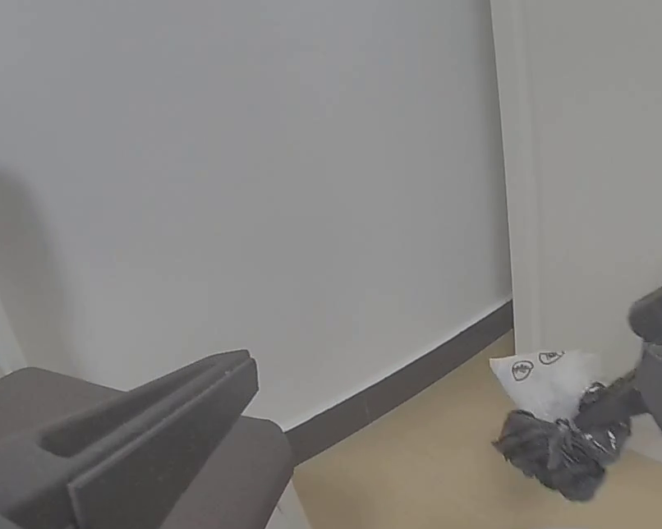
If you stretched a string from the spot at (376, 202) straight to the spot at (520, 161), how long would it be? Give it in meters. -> 0.291
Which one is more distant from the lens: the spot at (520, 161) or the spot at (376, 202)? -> spot at (376, 202)
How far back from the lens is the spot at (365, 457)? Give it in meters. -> 0.866
